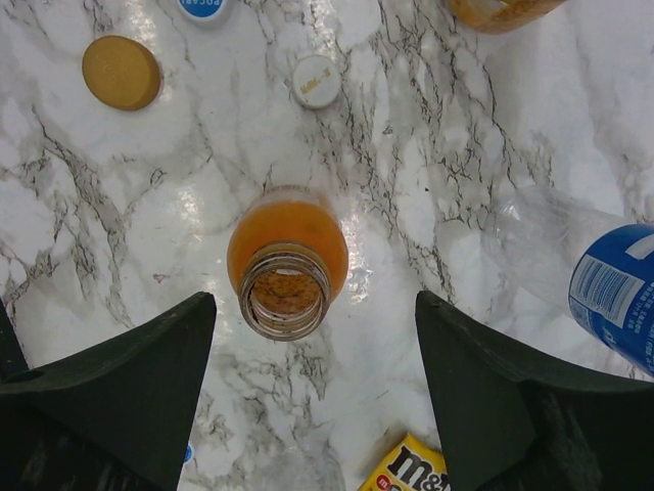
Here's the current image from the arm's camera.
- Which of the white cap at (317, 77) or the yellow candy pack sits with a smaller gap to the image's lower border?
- the yellow candy pack
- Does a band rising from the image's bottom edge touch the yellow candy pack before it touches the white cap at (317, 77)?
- yes
